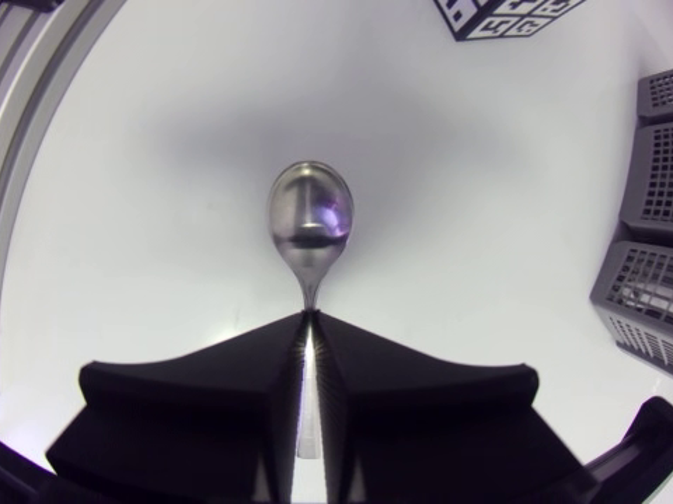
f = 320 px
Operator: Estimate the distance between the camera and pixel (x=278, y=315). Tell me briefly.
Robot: Close to 138 millimetres.
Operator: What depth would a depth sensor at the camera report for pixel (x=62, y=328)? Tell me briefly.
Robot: About 126 millimetres.
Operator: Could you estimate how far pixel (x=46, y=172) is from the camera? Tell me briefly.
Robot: Around 113 millimetres.
